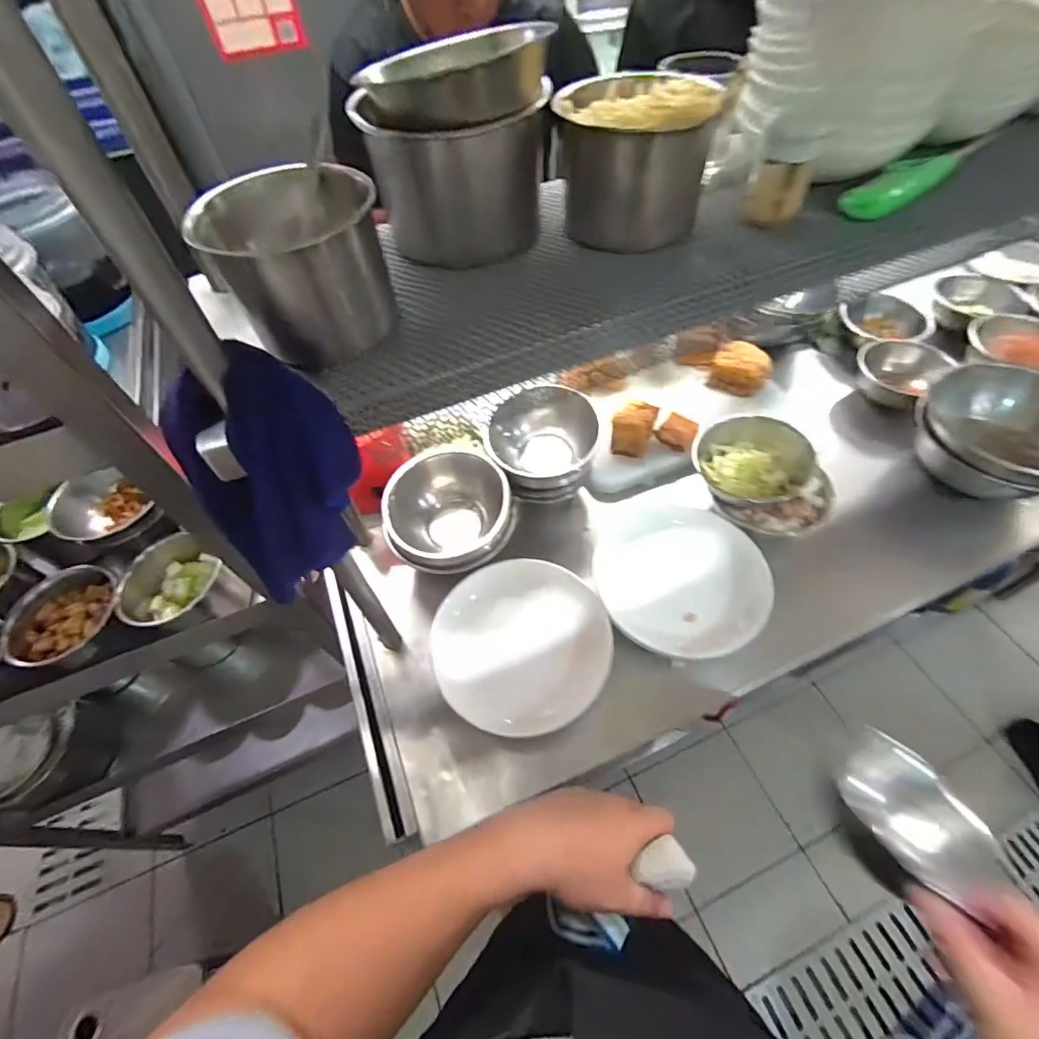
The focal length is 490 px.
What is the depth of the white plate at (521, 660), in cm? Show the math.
Edge pixels: (429, 648), (614, 648)
Real span ≈ 24.1 cm
Span in the image = 614 − 429 = 185 px
Depth = focal length × real span / span in the image = 490 × 24.1 / 185 = 63.8 cm
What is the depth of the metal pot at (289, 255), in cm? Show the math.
Edge pixels: (183, 240), (380, 241)
Real span ≈ 14.3 cm
Span in the image = √((380 − 183)² + (241 − 240)²) = 197 px
Depth = focal length × real span / span in the image = 490 × 14.3 / 197 = 35.6 cm
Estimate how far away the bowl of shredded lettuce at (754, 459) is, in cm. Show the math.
Edge pixels: (692, 459), (816, 459)
Real span ≈ 17.2 cm
Span in the image = 816 − 692 = 124 px
Depth = focal length × real span / span in the image = 490 × 17.2 / 124 = 68.0 cm
